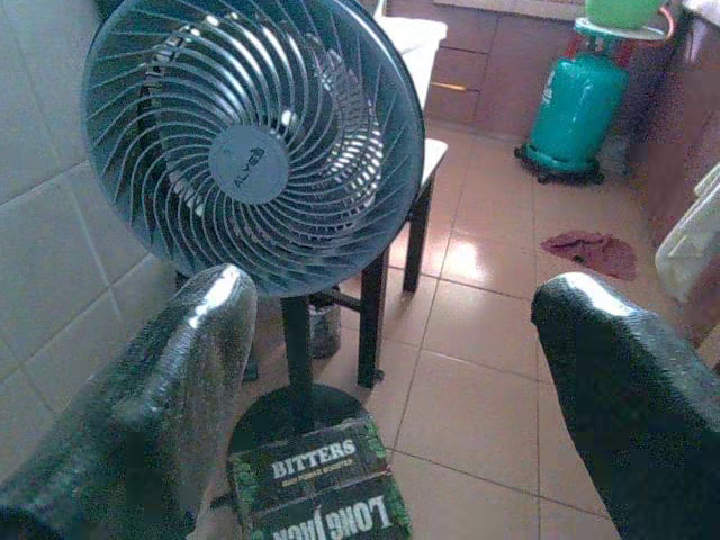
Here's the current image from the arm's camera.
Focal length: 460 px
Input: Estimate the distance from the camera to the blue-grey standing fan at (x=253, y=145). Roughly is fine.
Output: ~31 cm.
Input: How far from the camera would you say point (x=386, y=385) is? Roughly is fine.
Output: ~93 cm.
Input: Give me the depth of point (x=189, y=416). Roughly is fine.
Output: ~7 cm.
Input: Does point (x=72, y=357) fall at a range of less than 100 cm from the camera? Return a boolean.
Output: True
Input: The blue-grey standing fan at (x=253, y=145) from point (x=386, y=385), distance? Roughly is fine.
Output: ~71 cm.
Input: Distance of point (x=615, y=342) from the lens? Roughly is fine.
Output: ~7 cm.
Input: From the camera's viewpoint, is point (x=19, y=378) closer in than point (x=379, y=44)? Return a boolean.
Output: False
